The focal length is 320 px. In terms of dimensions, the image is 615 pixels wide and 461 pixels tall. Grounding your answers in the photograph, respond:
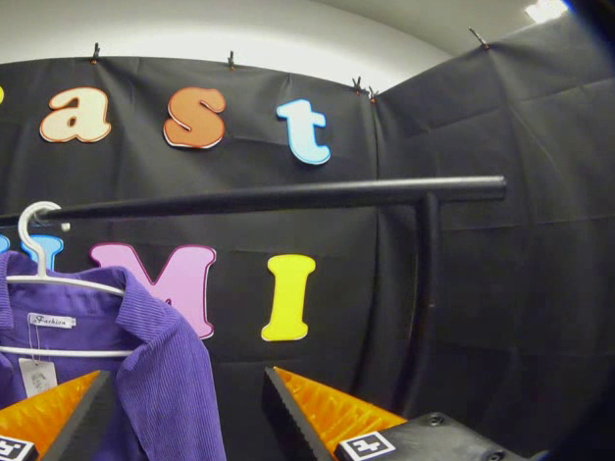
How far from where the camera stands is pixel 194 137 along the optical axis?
86.1 centimetres

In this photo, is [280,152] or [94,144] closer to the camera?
[94,144]

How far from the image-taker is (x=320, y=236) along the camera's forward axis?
99.0cm

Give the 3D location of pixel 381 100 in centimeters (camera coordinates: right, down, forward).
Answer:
(38.9, -64.9, 131.6)

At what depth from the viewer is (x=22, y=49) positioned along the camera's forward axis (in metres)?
0.683

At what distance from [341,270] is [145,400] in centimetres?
78.3

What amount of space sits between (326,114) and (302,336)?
2.939ft

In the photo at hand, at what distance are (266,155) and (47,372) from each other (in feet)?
2.903

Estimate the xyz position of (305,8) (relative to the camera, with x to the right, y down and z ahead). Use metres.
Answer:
(0.189, -1.759, 1.733)

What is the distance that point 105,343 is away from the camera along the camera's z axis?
28.1cm

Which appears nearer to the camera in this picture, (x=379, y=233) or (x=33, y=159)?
(x=33, y=159)

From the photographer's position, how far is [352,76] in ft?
4.433

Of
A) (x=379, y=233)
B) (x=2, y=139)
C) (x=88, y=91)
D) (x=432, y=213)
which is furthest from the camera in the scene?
(x=379, y=233)

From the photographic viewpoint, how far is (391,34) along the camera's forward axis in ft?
7.047

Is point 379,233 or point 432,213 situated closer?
point 432,213

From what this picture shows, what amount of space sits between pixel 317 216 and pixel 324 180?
149mm

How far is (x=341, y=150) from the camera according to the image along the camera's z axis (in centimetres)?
113.2

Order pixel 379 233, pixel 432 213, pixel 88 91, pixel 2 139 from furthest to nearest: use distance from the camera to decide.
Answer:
1. pixel 379 233
2. pixel 88 91
3. pixel 2 139
4. pixel 432 213

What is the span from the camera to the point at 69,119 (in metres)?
0.676

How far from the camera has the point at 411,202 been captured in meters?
0.203

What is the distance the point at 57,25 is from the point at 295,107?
1.255m

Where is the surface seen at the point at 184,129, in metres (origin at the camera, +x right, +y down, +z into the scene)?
(-0.351, -0.350, 0.850)

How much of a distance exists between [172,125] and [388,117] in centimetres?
90.5
